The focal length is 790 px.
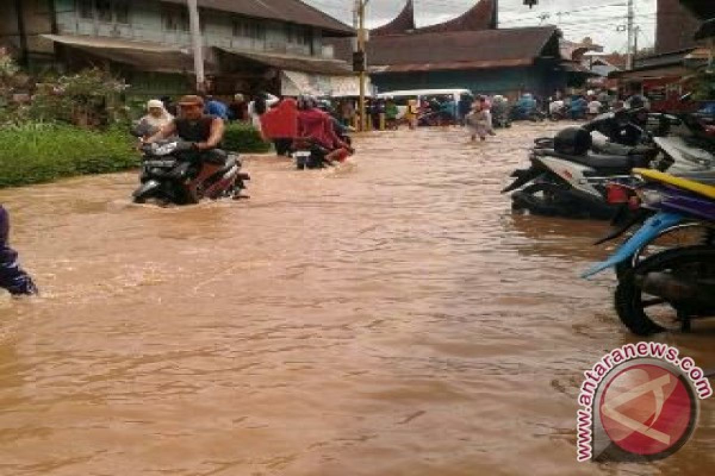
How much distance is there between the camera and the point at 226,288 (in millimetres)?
5727

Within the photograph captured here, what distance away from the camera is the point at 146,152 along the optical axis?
964 centimetres

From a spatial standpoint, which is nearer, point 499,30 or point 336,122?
point 336,122

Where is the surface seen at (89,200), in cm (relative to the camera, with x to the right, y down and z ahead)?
(-380, -54, 1126)

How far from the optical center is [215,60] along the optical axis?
83.6 ft

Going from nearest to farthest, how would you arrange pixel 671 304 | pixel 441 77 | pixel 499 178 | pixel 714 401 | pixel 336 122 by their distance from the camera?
pixel 714 401
pixel 671 304
pixel 499 178
pixel 336 122
pixel 441 77

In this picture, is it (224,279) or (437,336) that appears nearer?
(437,336)

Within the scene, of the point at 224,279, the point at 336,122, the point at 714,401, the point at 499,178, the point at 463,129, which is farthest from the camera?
the point at 463,129

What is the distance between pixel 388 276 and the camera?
6.02 m

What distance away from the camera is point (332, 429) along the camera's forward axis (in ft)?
10.5

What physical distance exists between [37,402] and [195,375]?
2.37 feet

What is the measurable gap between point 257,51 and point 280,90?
3655mm

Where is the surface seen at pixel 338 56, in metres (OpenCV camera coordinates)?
(-1.19, -11.48, 50.19)

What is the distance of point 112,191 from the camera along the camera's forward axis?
40.1 feet

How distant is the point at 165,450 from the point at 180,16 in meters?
25.1

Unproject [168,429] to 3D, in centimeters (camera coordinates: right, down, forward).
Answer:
(-77, 79, 325)

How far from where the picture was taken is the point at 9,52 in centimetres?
2006

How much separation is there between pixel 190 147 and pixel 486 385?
6.74 m

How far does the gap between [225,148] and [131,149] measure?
3.73 m

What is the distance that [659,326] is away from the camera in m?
4.43

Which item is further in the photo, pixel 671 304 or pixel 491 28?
pixel 491 28

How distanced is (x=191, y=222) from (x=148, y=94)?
15390 mm

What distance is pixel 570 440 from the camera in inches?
120
